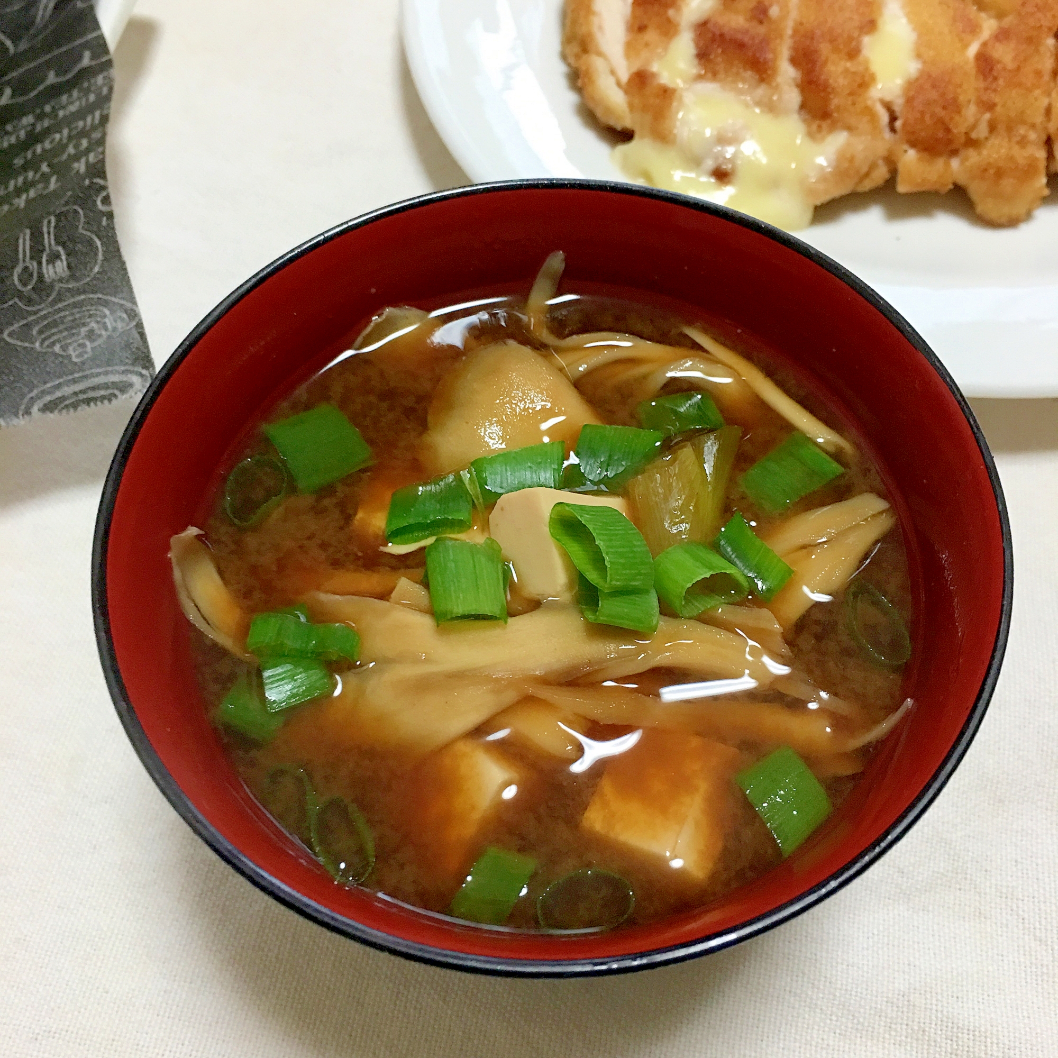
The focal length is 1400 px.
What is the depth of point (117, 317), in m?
0.207
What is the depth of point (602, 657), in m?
0.175
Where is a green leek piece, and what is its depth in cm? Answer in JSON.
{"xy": [684, 490], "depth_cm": 18.2}
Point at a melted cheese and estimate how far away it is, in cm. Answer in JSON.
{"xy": [734, 156], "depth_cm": 21.6}
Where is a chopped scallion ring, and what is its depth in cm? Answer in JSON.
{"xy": [300, 638], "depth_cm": 17.7}
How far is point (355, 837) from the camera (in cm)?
17.3
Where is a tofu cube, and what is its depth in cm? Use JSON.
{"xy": [666, 800], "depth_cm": 17.2}
